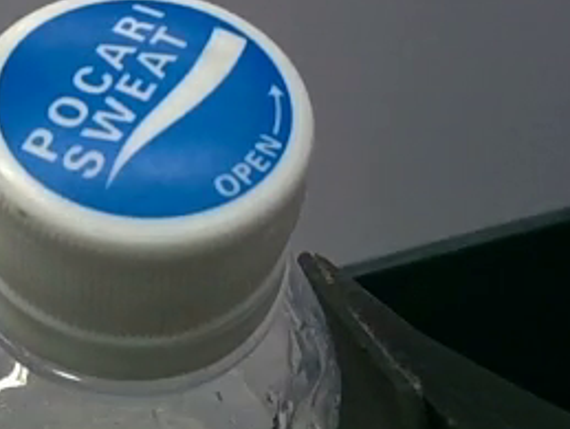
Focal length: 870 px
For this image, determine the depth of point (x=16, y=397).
103mm, roughly.
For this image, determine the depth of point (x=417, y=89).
598mm, roughly.
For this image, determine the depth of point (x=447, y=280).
460mm, roughly.
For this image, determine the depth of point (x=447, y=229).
669mm, roughly.
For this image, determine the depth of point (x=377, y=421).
101mm, roughly.
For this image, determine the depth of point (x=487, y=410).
88mm, roughly.
